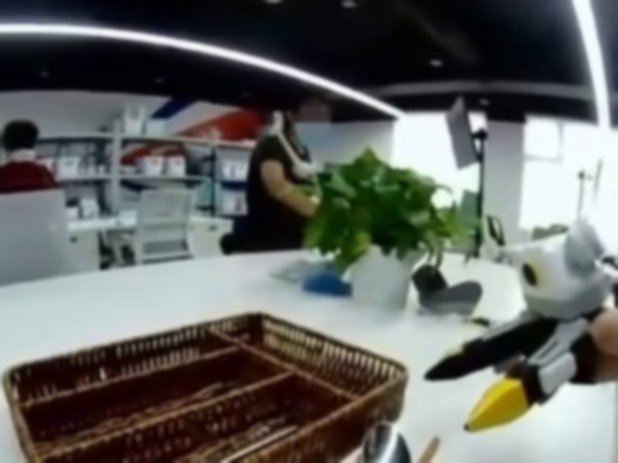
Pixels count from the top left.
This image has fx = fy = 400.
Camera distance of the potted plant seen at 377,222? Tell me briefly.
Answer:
0.76 metres, roughly.
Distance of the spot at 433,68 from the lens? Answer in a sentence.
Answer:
The camera is 4.26 metres from the spot at 433,68.
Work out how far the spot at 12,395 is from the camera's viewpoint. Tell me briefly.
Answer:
Roughly 0.24 metres.
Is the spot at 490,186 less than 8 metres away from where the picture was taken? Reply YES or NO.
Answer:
YES
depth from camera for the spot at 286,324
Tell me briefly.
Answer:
Approximately 0.51 metres.
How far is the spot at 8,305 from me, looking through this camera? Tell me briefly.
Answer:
Around 0.66 metres.
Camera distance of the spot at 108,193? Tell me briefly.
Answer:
4.01 metres from the camera.
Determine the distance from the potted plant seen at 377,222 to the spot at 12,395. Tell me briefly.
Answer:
Close to 0.66 metres.
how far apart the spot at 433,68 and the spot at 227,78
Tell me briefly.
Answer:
About 2.40 metres apart.
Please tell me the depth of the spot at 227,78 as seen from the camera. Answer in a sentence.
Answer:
I'd say 4.57 metres.
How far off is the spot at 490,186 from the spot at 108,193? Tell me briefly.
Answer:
Straight line: 4.60 metres.
